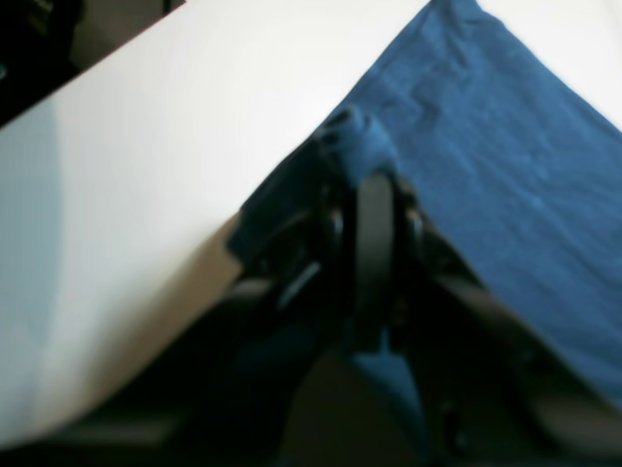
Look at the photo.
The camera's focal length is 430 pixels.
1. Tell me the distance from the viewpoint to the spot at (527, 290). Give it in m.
0.247m
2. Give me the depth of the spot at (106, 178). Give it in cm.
23.0cm
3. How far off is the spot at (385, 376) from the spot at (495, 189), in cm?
14.0cm
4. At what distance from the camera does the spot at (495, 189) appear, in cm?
26.4cm
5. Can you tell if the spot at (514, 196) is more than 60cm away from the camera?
No
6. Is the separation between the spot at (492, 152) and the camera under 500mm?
Yes
